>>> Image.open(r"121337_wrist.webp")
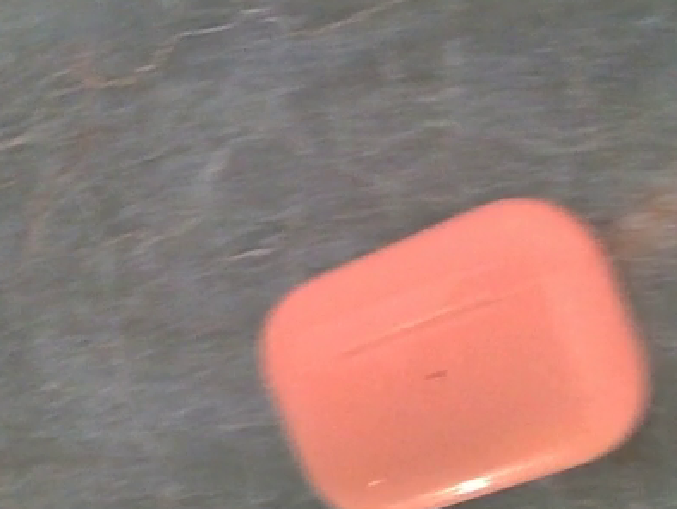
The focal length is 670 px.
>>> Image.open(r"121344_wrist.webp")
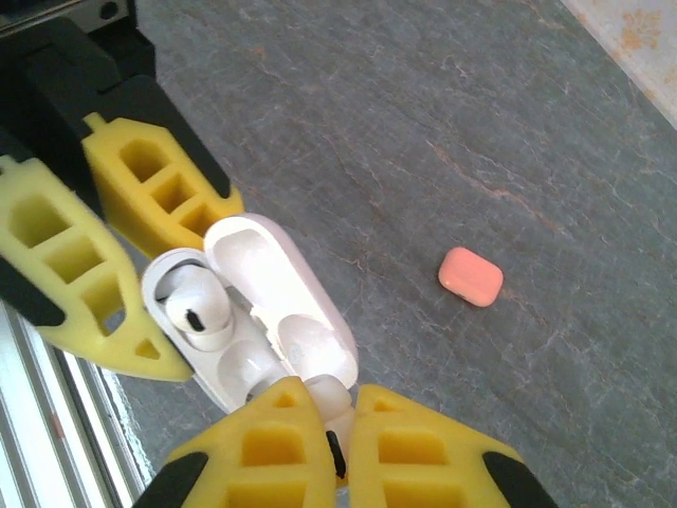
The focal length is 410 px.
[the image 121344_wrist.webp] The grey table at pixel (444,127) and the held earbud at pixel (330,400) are 17 in apart.
